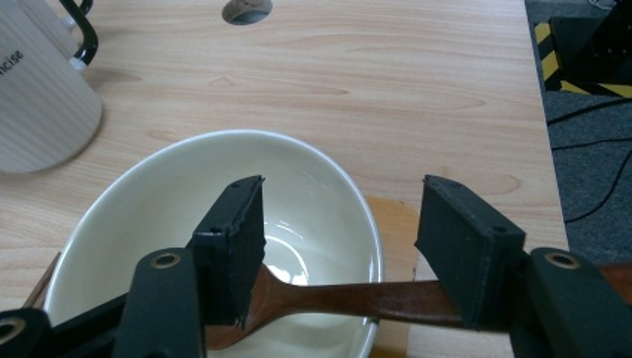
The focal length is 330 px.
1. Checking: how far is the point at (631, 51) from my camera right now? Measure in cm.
98.6
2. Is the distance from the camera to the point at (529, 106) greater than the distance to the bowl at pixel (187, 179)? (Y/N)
Y
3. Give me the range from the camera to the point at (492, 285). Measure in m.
0.071
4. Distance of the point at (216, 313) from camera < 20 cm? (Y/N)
Y
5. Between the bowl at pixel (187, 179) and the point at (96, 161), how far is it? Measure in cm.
12.6
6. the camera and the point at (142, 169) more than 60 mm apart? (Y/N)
Y
